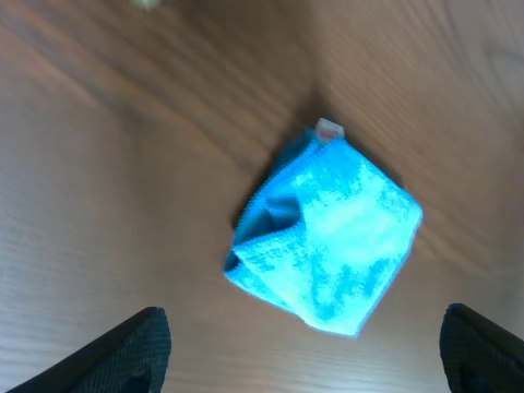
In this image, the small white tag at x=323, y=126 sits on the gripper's right.
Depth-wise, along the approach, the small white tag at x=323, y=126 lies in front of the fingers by 19.2 centimeters.
